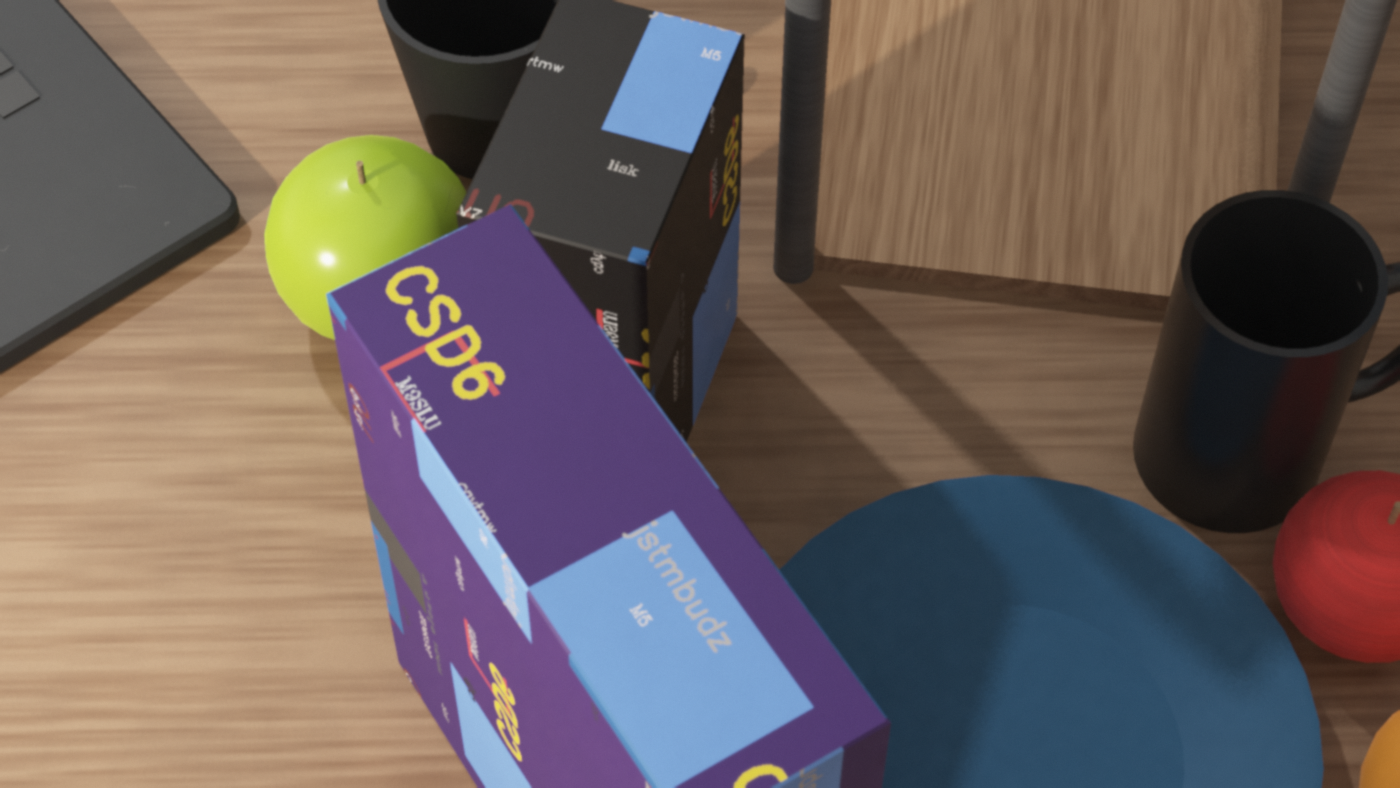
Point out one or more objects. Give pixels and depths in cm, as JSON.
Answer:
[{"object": "cup", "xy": [463, 84], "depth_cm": 94.0}]

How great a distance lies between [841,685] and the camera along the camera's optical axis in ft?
2.125

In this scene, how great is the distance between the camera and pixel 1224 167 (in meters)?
0.994

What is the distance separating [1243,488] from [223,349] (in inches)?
14.24

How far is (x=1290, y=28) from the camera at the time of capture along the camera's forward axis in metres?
1.043

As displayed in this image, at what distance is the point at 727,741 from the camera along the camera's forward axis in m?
0.640

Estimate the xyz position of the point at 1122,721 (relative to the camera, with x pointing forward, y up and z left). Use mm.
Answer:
(875, -107, -138)

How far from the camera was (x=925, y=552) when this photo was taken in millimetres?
900

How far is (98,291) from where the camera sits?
0.959 meters

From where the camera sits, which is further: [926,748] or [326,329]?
[326,329]

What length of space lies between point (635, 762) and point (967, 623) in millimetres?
274

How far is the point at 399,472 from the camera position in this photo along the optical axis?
28.97 inches

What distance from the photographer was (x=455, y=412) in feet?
2.265

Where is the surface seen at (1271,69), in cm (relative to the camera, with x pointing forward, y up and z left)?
(102.0, 12.4, -21.8)

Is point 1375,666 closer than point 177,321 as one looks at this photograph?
Yes

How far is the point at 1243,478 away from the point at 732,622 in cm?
29.0

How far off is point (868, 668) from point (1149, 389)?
0.442 feet

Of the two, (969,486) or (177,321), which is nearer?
(969,486)
